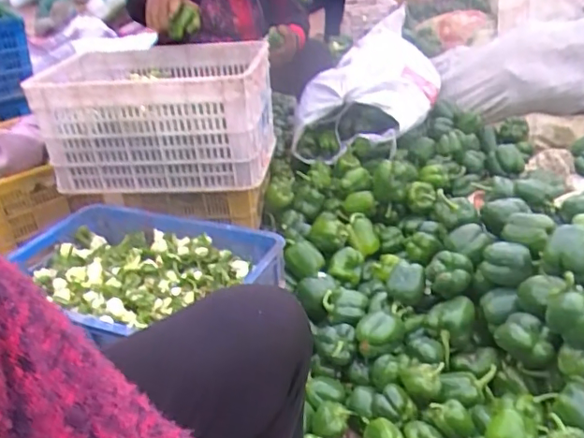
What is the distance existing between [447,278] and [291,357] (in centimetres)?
58.8

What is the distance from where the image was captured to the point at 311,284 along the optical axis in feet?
3.758

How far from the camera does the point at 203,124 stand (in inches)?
46.65

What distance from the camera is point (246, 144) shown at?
119.1 cm

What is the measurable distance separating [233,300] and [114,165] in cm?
87.0

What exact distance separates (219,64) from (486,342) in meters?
0.949

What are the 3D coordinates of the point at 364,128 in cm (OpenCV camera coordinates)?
(21.9, -27.3, 160.5)

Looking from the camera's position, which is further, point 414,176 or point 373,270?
point 414,176

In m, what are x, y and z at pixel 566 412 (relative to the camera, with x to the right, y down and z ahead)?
(0.390, 0.275, 0.754)

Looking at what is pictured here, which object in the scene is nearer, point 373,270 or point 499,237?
point 499,237

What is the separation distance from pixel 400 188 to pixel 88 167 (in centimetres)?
78.5

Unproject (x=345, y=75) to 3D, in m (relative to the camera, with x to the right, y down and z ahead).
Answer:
(0.178, -0.475, 1.753)

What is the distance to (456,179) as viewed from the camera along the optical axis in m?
1.473

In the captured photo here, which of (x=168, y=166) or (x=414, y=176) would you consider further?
(x=414, y=176)

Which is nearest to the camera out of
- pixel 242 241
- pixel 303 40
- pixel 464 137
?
pixel 242 241

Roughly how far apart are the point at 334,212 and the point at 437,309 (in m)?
0.481

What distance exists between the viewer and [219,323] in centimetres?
53.0

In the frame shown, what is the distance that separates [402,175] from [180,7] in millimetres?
698

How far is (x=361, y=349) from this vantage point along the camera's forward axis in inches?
38.99

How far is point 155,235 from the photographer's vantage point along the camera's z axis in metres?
1.149

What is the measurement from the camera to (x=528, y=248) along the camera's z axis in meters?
0.989

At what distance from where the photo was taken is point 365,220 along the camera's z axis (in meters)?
1.349

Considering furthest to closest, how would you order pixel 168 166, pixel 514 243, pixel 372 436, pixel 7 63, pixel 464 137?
pixel 7 63 > pixel 464 137 > pixel 168 166 > pixel 514 243 > pixel 372 436
